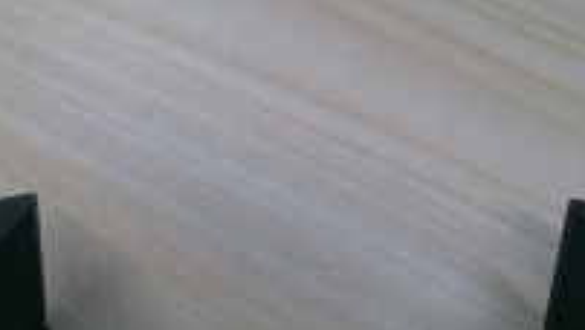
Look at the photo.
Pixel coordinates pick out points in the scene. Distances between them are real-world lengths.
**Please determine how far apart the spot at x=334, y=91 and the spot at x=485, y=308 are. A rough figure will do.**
Estimated: 5 cm.

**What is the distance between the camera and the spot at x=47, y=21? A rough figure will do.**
It's about 13 cm away.

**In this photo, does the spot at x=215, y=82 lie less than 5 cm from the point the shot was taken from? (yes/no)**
No.

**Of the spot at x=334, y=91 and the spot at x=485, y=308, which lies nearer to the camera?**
Should be the spot at x=485, y=308.

